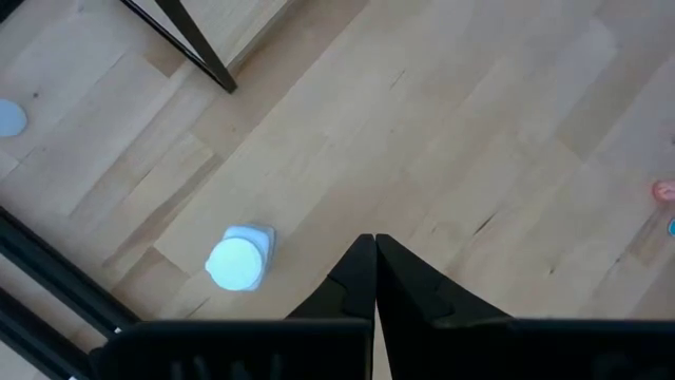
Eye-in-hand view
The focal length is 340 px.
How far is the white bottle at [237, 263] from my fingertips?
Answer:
16.9 cm
